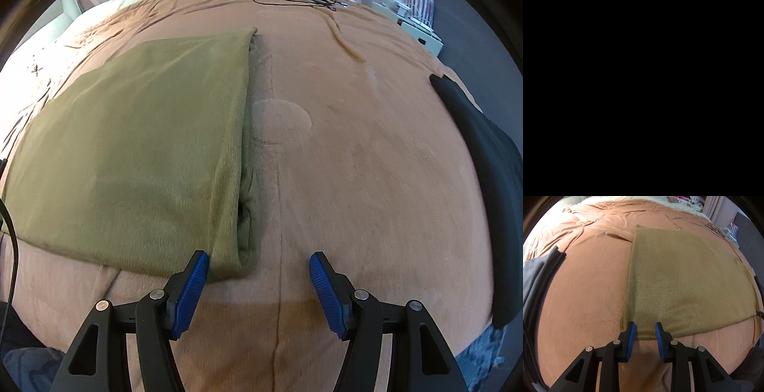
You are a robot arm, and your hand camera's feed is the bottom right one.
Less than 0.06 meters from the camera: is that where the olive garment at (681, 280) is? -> no
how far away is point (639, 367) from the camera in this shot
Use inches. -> 3.5
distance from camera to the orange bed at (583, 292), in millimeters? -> 127
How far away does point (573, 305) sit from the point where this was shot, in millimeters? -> 116
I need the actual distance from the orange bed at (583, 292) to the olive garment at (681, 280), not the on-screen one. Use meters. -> 0.161
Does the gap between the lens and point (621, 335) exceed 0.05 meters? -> yes
